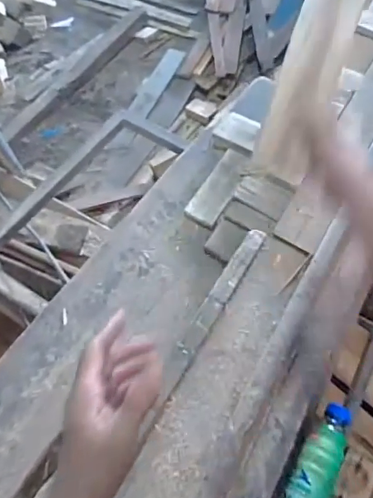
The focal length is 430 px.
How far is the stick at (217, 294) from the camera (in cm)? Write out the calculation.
Opposite edges: (260, 231), (183, 354)
True size: about 26.1 cm
Size in pixels = sqrt((260 - 183)^2 + (354 - 231)^2) = 145 px
Depth = focal length * true size / size in pixels = 430 * 26.1 / 145 = 77.4 cm
